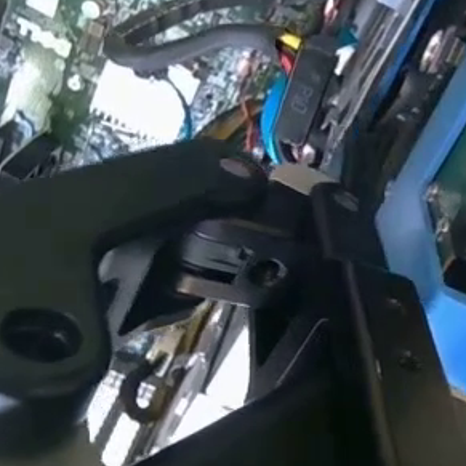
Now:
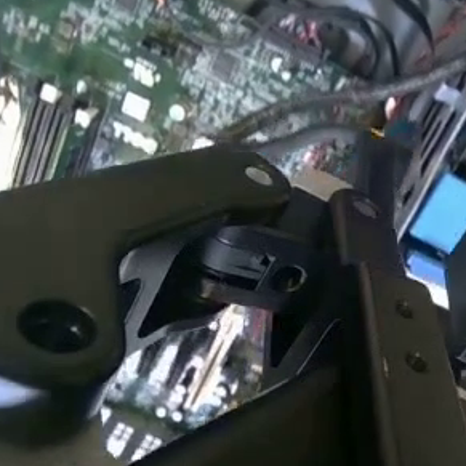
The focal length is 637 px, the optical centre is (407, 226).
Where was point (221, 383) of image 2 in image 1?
hidden
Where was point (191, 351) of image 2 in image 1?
hidden
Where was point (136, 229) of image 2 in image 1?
on the gripper
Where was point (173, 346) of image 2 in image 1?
hidden
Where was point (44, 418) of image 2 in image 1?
on the gripper
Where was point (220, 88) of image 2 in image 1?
out of view
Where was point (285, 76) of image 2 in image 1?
out of view
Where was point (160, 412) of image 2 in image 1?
hidden
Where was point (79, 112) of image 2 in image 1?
out of view
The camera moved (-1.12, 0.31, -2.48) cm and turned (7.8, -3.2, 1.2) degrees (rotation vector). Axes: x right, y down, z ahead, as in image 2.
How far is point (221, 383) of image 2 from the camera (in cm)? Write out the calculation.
Same point in image 1: hidden, so can't triangulate
Depth ~ 42.1 cm
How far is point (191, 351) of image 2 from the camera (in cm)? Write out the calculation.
Same point in image 1: hidden, so can't triangulate
Depth ~ 41.2 cm
